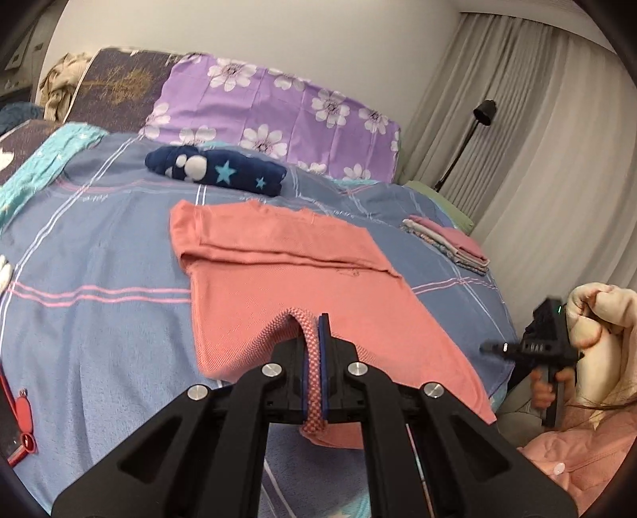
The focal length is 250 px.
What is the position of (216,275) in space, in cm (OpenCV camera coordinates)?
(-12.4, 2.1, 29.1)

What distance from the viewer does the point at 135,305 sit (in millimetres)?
212

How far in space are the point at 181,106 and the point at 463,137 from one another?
1659mm

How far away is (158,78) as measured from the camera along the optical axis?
75.5cm

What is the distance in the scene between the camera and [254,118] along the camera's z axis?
1.032 m

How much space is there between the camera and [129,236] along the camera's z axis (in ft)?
0.937

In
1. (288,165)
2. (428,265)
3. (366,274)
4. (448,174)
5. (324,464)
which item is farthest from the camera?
(448,174)

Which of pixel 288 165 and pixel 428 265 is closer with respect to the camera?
pixel 428 265

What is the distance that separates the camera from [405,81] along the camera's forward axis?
1.385m

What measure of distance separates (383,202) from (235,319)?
913 millimetres

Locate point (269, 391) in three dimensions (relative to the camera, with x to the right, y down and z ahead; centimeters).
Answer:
(-1.5, 4.4, 7.2)

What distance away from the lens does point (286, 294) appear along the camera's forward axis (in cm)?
31.1

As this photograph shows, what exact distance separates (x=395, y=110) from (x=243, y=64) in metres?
1.121

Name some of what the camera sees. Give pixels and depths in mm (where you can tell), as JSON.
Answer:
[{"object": "blue plaid bedspread", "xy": [100, 247]}, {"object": "purple flowered pillow", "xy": [279, 108], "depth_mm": 1074}, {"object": "curtains", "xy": [538, 120]}, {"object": "black floor lamp", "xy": [485, 113], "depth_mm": 933}, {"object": "red strap", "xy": [24, 414]}, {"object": "salmon shirt", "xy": [287, 279], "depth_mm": 337}]

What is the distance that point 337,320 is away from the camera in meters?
0.305

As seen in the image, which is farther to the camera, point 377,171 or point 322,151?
point 377,171

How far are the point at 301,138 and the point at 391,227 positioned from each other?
2.524 ft

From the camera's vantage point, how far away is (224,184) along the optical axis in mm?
545
